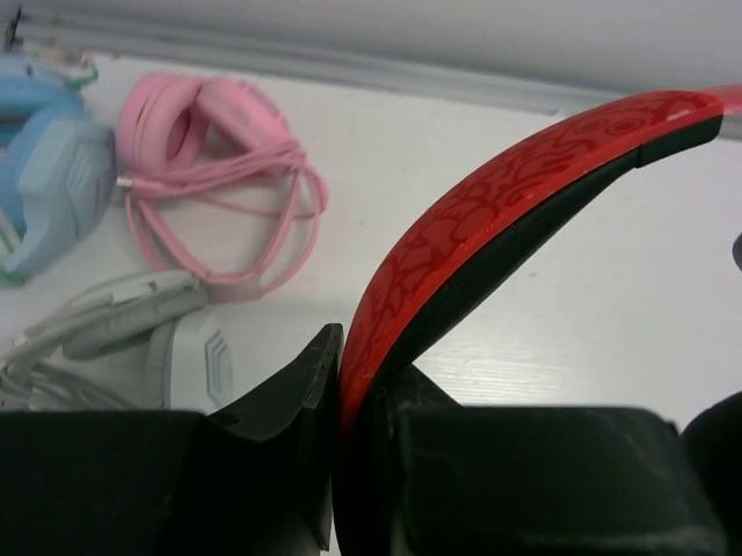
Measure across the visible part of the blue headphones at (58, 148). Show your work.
Actual size ~ 16.0 cm
Endpoints: (58, 72), (58, 256)
Size in pixels = 256 - 72 = 184 px
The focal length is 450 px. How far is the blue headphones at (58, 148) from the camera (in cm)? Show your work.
Depth = focal length * actual size / size in pixels = 450 * 16.0 / 184 = 39.1 cm
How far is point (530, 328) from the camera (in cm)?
49.1
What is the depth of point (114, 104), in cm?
47.1
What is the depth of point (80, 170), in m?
0.375
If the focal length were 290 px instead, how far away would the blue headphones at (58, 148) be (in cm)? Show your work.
Depth = focal length * actual size / size in pixels = 290 * 16.0 / 184 = 25.2 cm
